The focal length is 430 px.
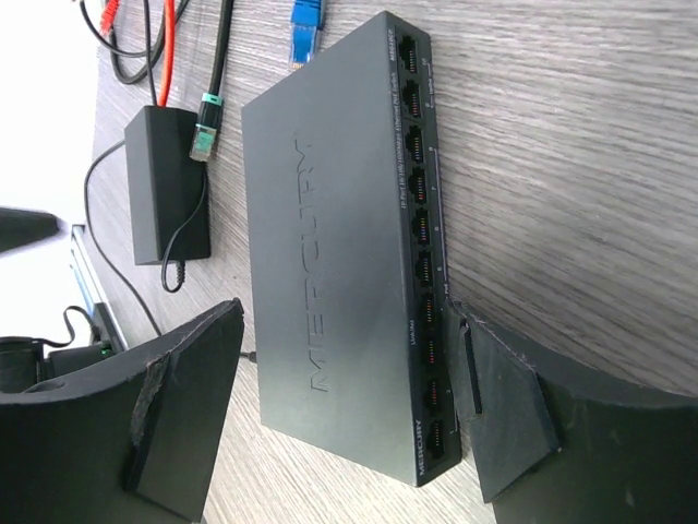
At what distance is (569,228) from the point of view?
12.4 centimetres

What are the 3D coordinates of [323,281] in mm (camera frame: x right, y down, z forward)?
(-11, 8, 169)

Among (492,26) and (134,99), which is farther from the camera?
(134,99)

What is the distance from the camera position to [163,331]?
15.20 inches

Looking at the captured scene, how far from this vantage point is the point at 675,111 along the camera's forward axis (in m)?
0.105

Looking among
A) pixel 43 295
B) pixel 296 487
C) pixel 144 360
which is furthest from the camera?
pixel 43 295

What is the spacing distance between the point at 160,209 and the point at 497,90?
0.745 feet

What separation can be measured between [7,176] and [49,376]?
0.345m

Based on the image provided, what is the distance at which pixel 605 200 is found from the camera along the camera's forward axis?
11.7 centimetres

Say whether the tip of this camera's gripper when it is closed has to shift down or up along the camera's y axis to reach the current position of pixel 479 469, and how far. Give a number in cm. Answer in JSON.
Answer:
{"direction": "down", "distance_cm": 3.7}

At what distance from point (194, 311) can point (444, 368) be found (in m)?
0.237

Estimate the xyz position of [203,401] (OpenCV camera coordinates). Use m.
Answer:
(-0.038, 0.036, 0.110)

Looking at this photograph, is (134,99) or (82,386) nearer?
(82,386)

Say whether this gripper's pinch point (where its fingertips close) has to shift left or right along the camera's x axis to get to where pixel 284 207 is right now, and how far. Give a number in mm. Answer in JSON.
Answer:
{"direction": "left", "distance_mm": 26}

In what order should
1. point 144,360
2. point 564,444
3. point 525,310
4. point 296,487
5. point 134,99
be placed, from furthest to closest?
point 134,99
point 296,487
point 525,310
point 144,360
point 564,444

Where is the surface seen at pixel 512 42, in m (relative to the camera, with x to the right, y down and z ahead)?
(0.052, -0.070, 0.135)

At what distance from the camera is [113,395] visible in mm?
70

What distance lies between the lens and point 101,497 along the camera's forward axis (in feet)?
0.231

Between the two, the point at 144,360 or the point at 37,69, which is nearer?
the point at 144,360

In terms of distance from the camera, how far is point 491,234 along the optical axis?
142mm

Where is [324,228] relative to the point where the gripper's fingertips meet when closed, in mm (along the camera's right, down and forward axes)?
(-7, -31, 18)

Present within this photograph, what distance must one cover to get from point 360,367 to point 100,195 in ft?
1.749

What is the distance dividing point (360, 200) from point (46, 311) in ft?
2.585

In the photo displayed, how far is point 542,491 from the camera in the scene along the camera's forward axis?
7.7cm

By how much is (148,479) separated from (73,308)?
667 millimetres

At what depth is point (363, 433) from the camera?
0.153 meters

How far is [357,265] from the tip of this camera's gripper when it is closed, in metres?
0.018
